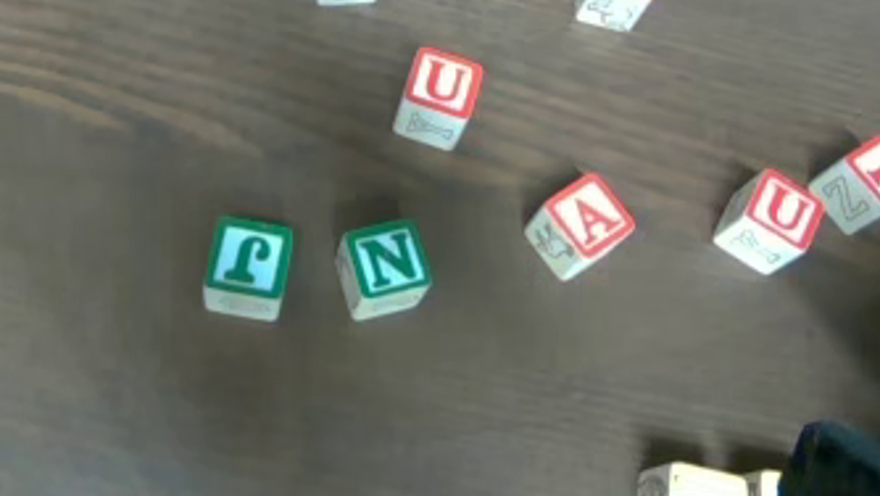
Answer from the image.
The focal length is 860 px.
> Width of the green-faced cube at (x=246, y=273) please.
0.029 m
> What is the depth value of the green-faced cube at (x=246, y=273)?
0.328 m
